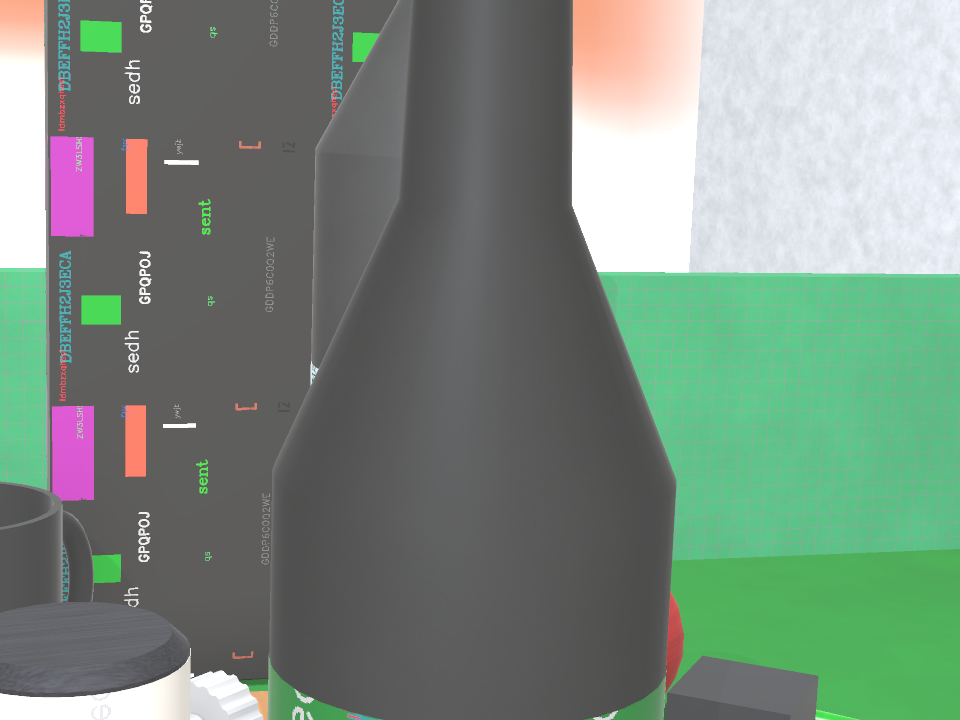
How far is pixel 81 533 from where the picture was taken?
2.203ft

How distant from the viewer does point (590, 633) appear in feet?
0.95

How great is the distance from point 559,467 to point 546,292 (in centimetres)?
3.1

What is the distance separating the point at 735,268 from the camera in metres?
5.84

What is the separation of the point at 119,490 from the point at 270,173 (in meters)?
0.15

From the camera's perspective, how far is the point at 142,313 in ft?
2.25

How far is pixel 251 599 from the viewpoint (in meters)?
0.72

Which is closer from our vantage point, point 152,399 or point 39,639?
point 39,639

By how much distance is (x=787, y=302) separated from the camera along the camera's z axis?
3.576 ft

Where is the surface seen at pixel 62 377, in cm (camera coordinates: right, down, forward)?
(-17.0, 0.7, 68.3)

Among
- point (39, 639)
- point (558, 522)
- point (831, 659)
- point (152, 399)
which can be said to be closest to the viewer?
point (558, 522)

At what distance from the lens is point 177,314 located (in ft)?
2.27

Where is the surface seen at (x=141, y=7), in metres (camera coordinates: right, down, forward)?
(-0.134, -0.140, 0.667)

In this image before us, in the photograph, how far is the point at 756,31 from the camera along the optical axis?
5.68 metres

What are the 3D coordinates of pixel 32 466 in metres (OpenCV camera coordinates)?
(-0.262, 0.062, 0.984)

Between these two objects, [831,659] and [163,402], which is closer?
[163,402]

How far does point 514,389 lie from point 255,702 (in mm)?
363

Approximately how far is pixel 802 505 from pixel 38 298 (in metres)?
0.51

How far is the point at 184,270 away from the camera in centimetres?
68.9

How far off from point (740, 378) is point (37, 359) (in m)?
0.44

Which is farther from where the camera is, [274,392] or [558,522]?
[274,392]

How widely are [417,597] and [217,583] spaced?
0.45 metres

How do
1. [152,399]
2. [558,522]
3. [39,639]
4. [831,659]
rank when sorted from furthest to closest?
[831,659]
[152,399]
[39,639]
[558,522]
